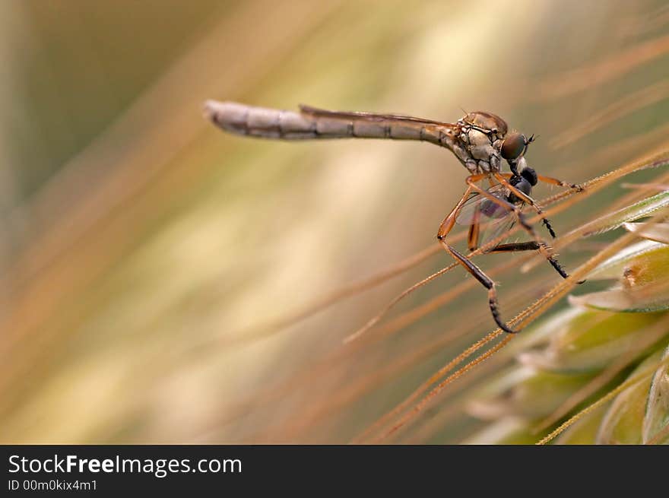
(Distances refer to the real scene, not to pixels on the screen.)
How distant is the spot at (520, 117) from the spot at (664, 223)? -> Approximately 20 mm
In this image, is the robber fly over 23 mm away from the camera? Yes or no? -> Yes
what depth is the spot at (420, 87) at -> Approximately 53 mm
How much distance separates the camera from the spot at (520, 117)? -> Approximately 54 mm
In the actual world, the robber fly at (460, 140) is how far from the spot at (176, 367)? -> Approximately 14 mm
